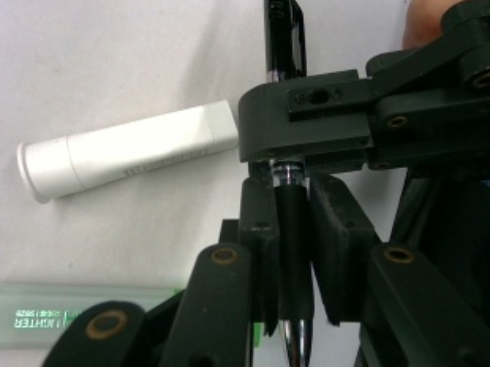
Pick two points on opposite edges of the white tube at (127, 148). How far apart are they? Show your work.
True span ≈ 2.2 cm
Opposite edges: (123, 125), (133, 175)
Span in the image = √((133 - 123)² + (175 - 125)²) = 51 px
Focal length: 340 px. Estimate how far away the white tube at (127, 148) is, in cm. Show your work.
Distance from the camera = focal length · true span / span in the image = 340 · 2.2 / 51 = 14.7 cm
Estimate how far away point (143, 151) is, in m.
0.145
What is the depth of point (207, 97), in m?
0.176
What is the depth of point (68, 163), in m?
0.137
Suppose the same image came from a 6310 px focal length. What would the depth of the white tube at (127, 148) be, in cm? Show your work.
Distance from the camera = focal length · true span / span in the image = 6310 · 2.2 / 51 = 272.2 cm
